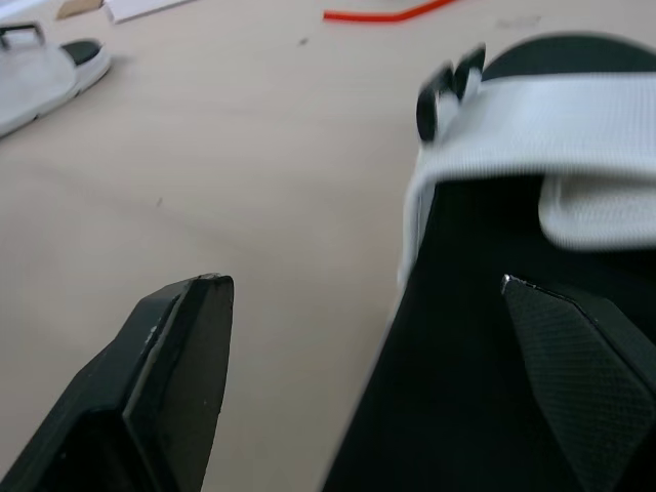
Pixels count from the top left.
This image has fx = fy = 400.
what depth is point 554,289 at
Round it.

3 inches.

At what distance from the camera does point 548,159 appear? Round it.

4 inches.

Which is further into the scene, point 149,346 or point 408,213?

Point 408,213.

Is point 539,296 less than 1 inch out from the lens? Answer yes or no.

No.

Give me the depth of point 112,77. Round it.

16 inches.

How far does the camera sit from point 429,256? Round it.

5 inches.

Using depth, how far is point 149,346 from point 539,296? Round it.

3 inches.

